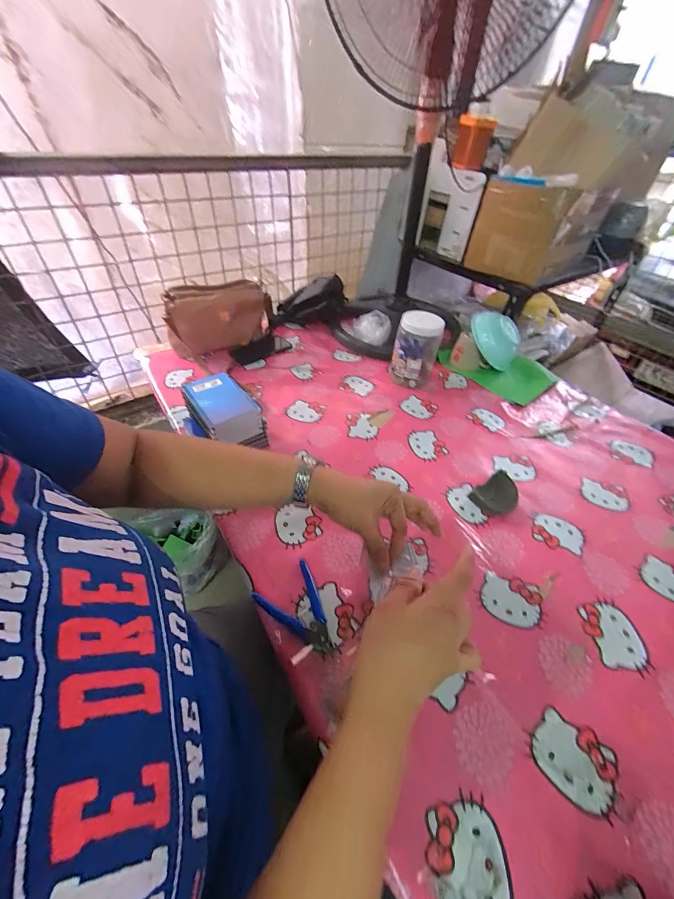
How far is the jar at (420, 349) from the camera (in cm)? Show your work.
Edges: (425, 311), (406, 387)
Actual size parallel to the image plane ≈ 18.8 cm
Size in the image = √((425 − 406)² + (387 − 311)²) = 78 px
Focal length ≈ 340 px
Depth = focal length × actual size / size in the image = 340 × 18.8 / 78 = 81.9 cm
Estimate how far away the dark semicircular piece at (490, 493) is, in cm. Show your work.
Edges: (480, 510), (515, 483)
Actual size parallel to the image plane ≈ 7.7 cm
Size in the image = √((515 − 480)² + (510 − 483)²) = 44 px
Depth = focal length × actual size / size in the image = 340 × 7.7 / 44 = 59.5 cm
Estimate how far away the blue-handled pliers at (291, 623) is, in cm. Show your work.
Edges: (252, 593), (331, 651)
Actual size parallel to the image plane ≈ 12.9 cm
Size in the image = √((331 − 252)² + (651 − 593)²) = 98 px
Depth = focal length × actual size / size in the image = 340 × 12.9 / 98 = 44.8 cm
